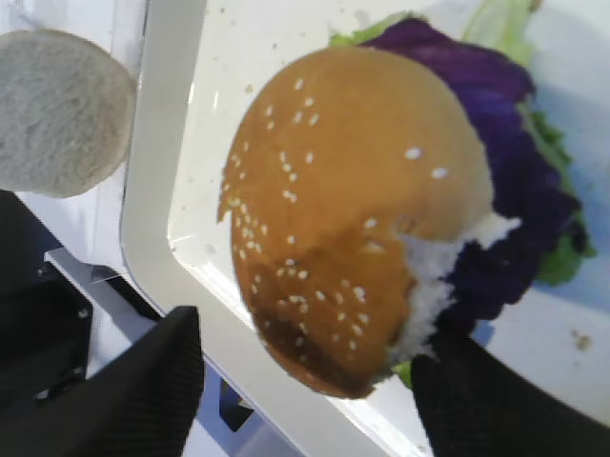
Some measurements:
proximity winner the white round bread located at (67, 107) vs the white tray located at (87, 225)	the white round bread
